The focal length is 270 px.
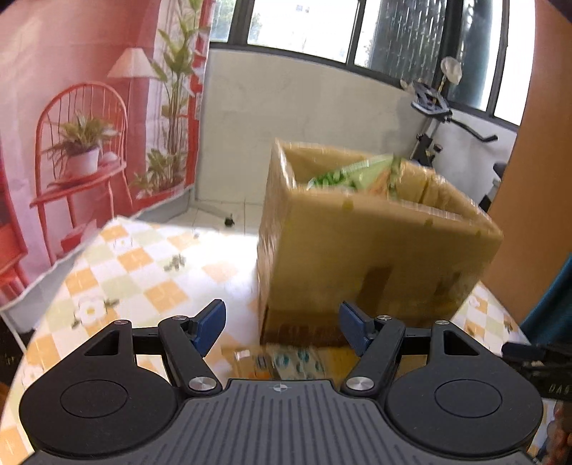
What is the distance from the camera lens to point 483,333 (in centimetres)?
39.4

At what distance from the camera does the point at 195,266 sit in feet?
1.421

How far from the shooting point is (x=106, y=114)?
0.719 metres

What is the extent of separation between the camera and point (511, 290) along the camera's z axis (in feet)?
1.590

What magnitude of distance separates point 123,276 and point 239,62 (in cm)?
140.0

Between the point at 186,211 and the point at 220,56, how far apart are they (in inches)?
37.46

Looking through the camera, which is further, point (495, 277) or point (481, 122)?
point (481, 122)

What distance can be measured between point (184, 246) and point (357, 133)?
1466mm

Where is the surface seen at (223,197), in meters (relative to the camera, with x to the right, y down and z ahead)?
(-0.389, -0.290, 1.710)

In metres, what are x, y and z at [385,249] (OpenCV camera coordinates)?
(0.099, 0.007, 0.247)

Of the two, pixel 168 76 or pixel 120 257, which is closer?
pixel 120 257

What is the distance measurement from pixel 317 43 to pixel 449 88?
99.8 centimetres

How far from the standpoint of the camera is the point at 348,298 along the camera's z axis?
11.12 inches

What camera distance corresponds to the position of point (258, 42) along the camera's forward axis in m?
1.325

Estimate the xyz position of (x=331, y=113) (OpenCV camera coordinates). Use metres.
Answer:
(0.297, -0.792, 1.490)

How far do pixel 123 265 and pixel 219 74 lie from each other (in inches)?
52.99

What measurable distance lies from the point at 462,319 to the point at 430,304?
8.74 inches

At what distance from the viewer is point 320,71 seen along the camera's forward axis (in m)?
1.340

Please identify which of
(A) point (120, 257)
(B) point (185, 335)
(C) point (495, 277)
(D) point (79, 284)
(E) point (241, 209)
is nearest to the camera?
(B) point (185, 335)

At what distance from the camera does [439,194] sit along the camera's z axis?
38.8cm

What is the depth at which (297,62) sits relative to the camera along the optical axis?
1300mm

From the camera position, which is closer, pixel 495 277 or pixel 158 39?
pixel 495 277

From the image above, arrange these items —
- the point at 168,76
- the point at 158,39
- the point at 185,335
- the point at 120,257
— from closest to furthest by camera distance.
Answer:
the point at 185,335 → the point at 120,257 → the point at 158,39 → the point at 168,76
